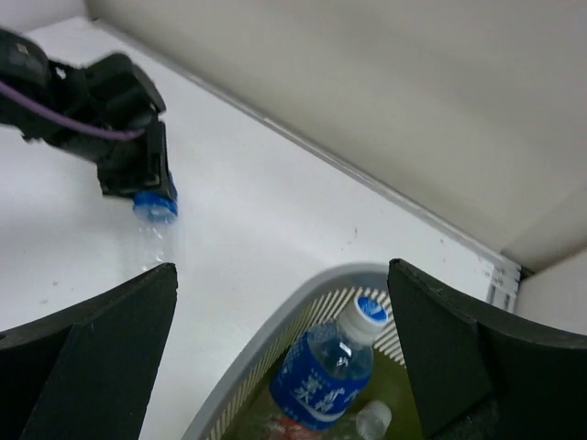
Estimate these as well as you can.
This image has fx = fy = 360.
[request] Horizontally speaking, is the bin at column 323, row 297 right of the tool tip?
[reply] yes
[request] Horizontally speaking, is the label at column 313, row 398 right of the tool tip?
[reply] yes
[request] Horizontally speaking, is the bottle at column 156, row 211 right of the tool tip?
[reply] no
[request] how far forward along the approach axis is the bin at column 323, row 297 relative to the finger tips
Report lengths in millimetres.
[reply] 40 millimetres
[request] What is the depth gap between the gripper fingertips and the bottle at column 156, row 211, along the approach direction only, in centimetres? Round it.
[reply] 26 centimetres
